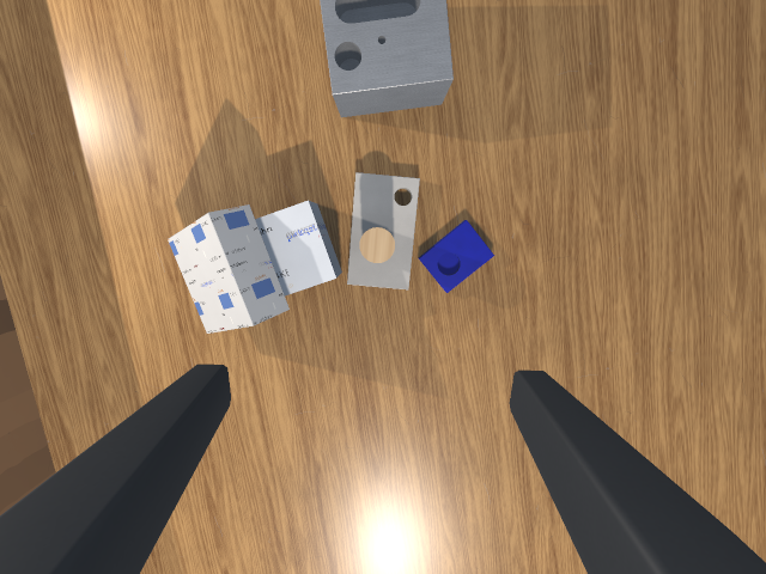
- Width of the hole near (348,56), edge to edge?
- 1 inch.
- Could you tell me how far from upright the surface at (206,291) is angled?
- 50°.
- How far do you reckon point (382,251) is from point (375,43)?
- 7 inches.
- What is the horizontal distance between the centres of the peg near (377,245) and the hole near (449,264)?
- 3 inches.
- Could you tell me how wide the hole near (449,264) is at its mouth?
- 1 inch.
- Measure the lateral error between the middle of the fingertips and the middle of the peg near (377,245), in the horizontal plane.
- 1 inch.
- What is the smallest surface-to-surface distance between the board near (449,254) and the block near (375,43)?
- 5 inches.
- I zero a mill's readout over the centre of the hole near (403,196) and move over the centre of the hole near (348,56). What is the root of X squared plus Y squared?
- 5 inches.
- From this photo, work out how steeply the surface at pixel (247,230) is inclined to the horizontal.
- 50°.
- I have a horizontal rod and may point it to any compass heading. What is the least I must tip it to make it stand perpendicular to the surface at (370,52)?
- 90°.
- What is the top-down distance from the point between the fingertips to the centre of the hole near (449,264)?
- 3 inches.
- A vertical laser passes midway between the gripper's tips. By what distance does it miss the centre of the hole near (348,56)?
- 8 inches.
